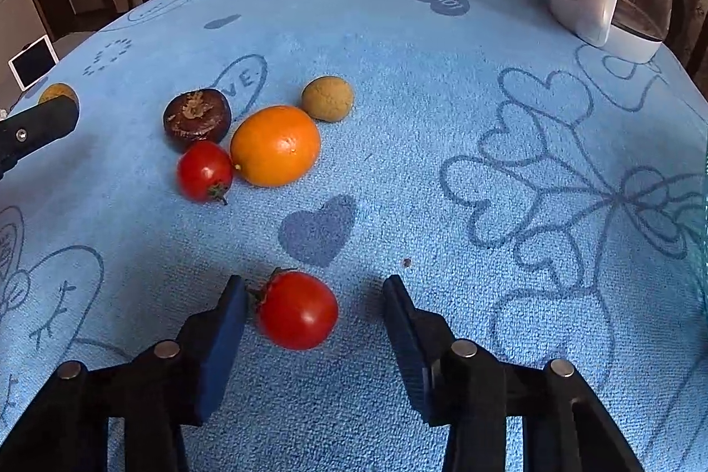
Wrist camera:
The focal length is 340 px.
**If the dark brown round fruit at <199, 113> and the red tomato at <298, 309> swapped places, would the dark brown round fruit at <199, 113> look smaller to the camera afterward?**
no

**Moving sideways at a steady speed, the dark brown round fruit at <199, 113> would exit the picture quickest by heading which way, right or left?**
left

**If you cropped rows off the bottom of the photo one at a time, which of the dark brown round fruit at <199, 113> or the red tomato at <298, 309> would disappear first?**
the red tomato

